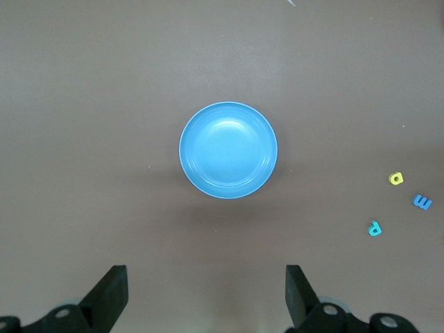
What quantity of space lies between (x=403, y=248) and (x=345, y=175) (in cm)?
22.9

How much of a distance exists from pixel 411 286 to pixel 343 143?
1.271 ft

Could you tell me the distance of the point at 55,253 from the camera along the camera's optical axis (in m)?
0.614

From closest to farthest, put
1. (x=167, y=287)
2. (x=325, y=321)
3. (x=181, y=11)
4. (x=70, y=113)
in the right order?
(x=325, y=321) < (x=181, y=11) < (x=70, y=113) < (x=167, y=287)

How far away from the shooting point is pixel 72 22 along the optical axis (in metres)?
0.518

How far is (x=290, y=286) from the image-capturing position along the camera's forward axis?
144 mm

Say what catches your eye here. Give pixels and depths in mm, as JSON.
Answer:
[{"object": "blue plate", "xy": [228, 150], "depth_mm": 559}]

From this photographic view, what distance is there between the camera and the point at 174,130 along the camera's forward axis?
55.8 centimetres

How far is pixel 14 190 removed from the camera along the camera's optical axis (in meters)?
0.586

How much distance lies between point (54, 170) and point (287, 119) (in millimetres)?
508

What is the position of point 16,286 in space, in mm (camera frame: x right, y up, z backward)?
(-491, -276, -630)

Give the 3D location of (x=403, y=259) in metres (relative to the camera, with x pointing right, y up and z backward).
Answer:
(0.416, -0.207, -0.615)

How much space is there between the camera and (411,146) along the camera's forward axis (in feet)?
1.847

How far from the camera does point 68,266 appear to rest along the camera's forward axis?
62.1cm

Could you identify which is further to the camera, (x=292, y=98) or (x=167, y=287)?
(x=167, y=287)

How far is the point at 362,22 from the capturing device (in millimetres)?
515

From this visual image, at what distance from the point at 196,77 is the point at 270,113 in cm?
16.8

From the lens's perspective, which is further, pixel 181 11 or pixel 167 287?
pixel 167 287
